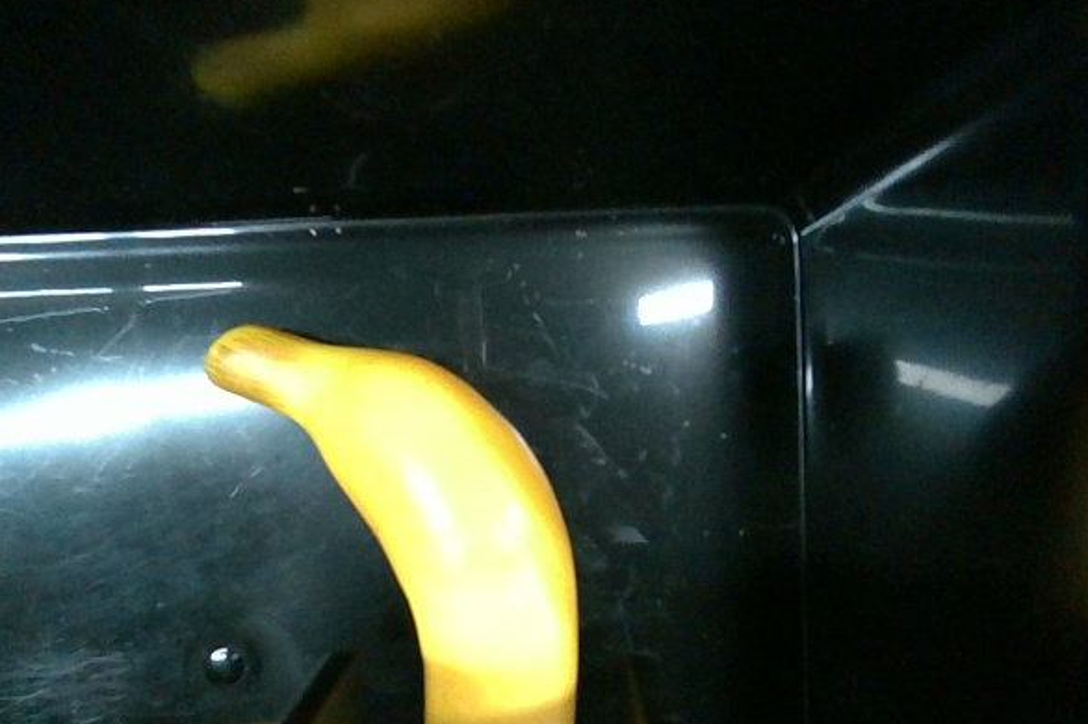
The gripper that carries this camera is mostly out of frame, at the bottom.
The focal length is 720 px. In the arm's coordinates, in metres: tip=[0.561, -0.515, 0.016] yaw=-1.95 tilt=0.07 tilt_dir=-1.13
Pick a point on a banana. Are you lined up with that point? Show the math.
Banana: at (476, 620)
Going straight down, the gripper lands at: (491, 712)
Error right in the picture ≈ -0.002 m
Error up in the picture ≈ 0.030 m
Picture right, in the arm's axes = (cos(yaw), sin(yaw)) = (cos(-1.95), sin(-1.95)) = (-0.370, -0.929)
Picture up, in the arm's axes = (-sin(yaw), cos(yaw)) = (0.929, -0.370)
Move = error right × picture right + error up × picture up = -0.002 × (-0.370, -0.929) + 0.030 × (0.929, -0.370) = (0.029, -0.009) m
Target = tip + move = (0.561, -0.515) + (0.029, -0.009) = (0.590, -0.524) m
Distance to move = √(0.029² + (-0.009)²) = 0.030 m
Lined up (within 0.02 m)? 0.030 ≥ 0.02, so no
